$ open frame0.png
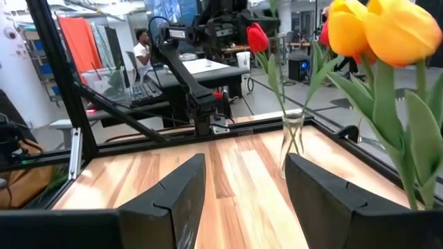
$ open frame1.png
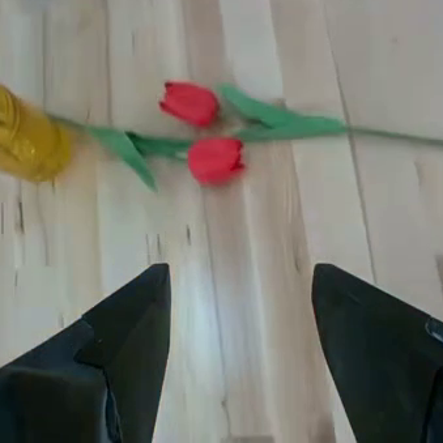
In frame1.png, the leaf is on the left.
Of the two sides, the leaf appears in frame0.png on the right.
